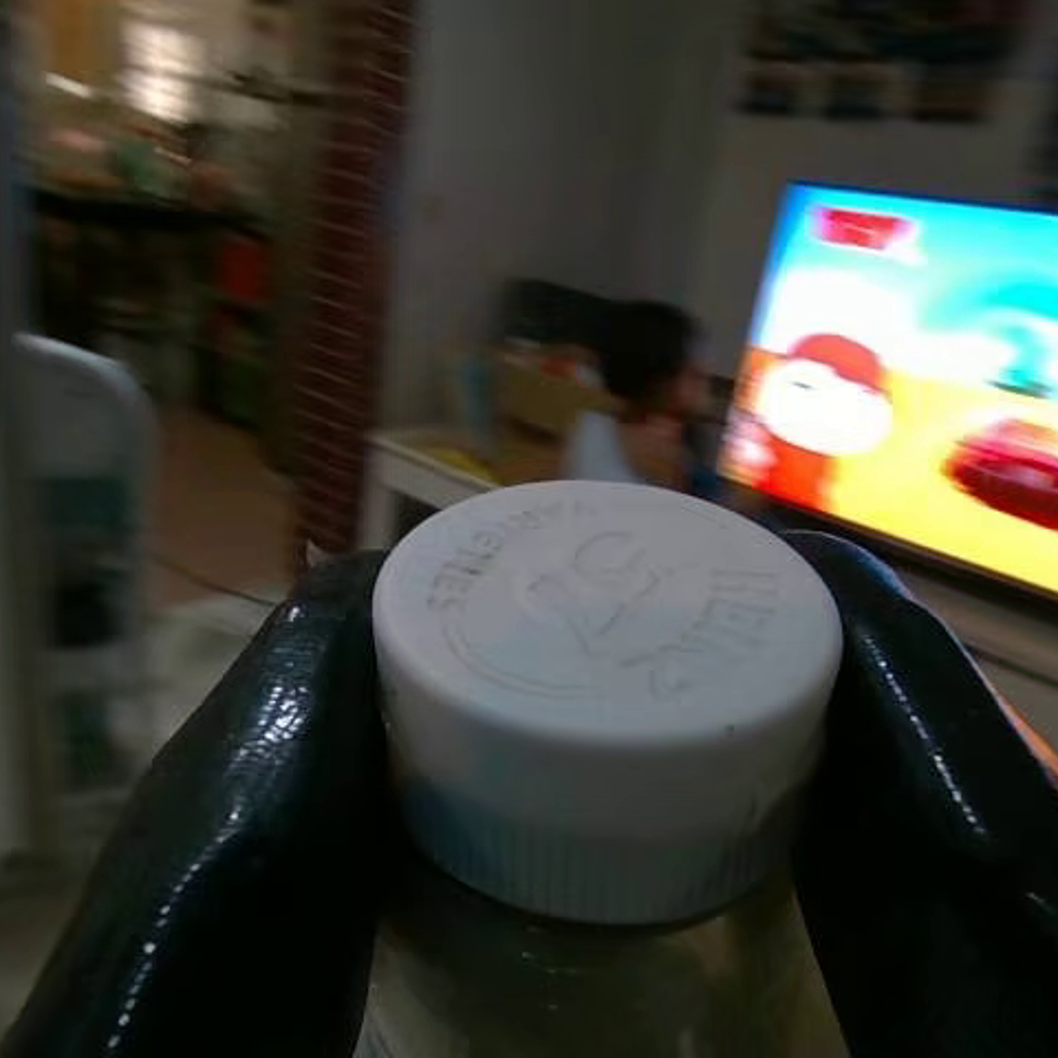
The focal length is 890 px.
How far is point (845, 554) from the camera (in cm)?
7.9
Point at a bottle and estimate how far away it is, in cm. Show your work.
Pixel: (609, 655)
Edges: (394, 767), (803, 780)
Span in pixels = sqrt((803 - 394)^2 + (780 - 767)^2) = 409 px
True span: about 3.1 cm
Depth = focal length * true span / span in pixels = 890 * 3.1 / 409 = 6.7 cm
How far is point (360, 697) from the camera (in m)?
0.068
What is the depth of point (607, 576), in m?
0.074
